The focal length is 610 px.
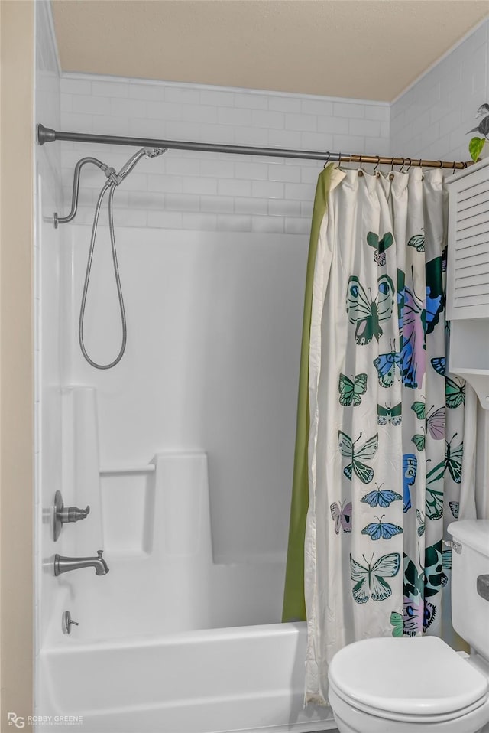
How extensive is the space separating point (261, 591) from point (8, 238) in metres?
1.87

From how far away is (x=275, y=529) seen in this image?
2840 mm

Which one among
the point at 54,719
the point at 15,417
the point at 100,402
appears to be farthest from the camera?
the point at 100,402

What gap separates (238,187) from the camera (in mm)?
2822

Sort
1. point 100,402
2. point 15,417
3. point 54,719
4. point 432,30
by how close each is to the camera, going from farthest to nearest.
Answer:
point 100,402 > point 432,30 > point 54,719 > point 15,417

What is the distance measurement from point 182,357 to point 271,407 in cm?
48

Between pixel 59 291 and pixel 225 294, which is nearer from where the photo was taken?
pixel 59 291

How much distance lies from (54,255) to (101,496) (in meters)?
1.09

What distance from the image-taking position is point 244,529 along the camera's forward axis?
9.23ft

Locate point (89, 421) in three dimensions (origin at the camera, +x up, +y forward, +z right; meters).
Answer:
(-0.24, 2.62, -0.67)

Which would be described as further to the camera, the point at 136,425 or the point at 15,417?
the point at 136,425

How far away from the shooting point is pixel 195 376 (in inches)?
110

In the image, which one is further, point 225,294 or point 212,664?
point 225,294

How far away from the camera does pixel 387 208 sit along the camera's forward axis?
2.12 meters

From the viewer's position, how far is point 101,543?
2.61 metres

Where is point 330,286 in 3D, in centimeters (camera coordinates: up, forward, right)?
(28, 209, 30)

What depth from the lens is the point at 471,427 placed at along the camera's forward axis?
2199mm

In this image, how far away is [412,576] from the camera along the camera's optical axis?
2.18m

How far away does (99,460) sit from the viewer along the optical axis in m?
2.68

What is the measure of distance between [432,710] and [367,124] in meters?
2.49

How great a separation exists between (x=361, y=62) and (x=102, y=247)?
1345 millimetres

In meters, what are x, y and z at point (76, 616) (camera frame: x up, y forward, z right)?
(-1.00, 2.44, -0.68)

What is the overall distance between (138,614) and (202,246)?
1619 mm
